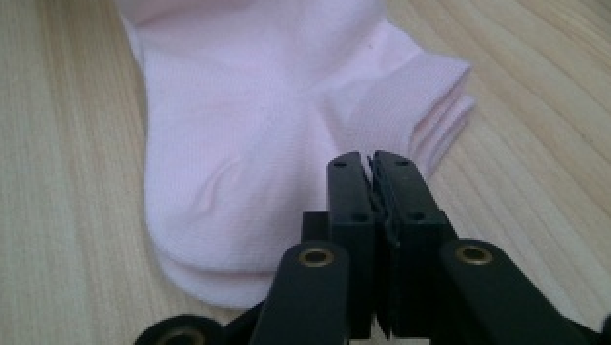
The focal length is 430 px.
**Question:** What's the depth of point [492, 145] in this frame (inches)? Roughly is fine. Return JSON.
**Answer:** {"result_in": 5}

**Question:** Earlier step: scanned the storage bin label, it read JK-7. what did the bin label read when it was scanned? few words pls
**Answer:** It read JK-7

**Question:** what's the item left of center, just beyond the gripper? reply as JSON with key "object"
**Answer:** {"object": "socks"}

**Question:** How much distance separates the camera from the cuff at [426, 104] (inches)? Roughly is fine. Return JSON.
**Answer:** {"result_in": 4}

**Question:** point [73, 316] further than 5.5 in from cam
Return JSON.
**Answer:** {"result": false}

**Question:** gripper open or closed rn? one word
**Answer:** Closed

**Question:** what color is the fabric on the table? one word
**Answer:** Pink

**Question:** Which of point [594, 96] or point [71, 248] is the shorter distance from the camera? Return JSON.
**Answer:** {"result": "point [71, 248]"}

